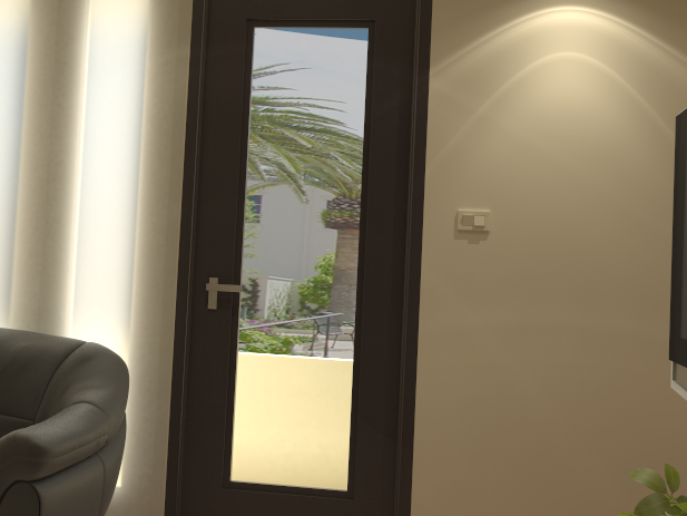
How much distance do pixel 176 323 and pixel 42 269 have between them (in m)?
0.63

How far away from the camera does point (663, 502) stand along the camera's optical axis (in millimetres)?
1375

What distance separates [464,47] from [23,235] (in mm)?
2015

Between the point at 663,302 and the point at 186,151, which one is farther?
the point at 186,151

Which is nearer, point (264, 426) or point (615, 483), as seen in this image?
point (615, 483)

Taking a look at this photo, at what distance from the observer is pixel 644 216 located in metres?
3.86

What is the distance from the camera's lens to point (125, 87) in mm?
4138

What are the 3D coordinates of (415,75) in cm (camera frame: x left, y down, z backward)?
(-29, -74, -398)

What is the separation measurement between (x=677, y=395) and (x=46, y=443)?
7.64 ft

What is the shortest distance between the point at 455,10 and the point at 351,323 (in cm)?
134

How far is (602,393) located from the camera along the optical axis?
12.7ft

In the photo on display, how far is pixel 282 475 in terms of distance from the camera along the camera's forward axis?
4096mm

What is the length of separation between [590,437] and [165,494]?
5.67ft

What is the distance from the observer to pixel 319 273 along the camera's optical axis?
409 centimetres

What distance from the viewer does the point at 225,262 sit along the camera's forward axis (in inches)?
162

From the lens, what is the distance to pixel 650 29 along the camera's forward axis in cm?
387

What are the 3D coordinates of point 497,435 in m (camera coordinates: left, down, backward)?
(-0.60, 0.69, -3.93)

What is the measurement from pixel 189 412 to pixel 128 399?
260 mm

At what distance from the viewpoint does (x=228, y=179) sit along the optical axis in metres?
4.12

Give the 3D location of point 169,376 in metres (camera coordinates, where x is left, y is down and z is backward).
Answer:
(0.72, 0.49, -4.09)

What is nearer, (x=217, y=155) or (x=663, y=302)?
(x=663, y=302)
